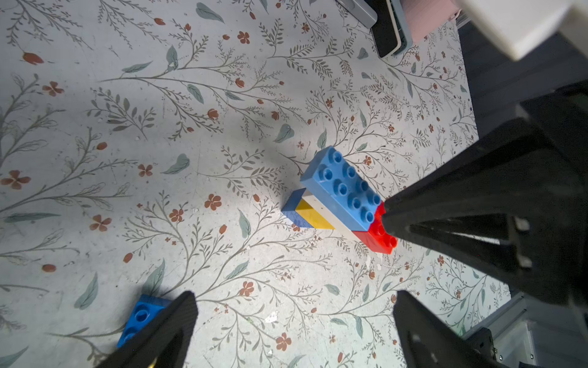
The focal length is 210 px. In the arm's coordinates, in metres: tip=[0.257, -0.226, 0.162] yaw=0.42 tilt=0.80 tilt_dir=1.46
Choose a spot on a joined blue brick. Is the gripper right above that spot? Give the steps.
Joined blue brick: at (288, 210)
Where the gripper would land: (229, 259)
Offset right in the picture ≈ 0.060 m
Offset up in the picture ≈ 0.051 m
Picture right, in the arm's axes = (cos(yaw), sin(yaw)) = (cos(0.42), sin(0.42)) = (0.913, 0.408)
Picture up, in the arm's axes = (-sin(yaw), cos(yaw)) = (-0.408, 0.913)
Move = offset right * picture right + offset up * picture up = 0.060 * (0.913, 0.408) + 0.051 * (-0.408, 0.913) = (0.034, 0.071) m
New position = tip + move = (0.257, -0.226) + (0.034, 0.071) = (0.291, -0.155) m
Length of the move = sqrt(0.034^2 + 0.071^2) = 0.079 m
Lined up (within 0.02 m)? 0.079 >= 0.02, so no
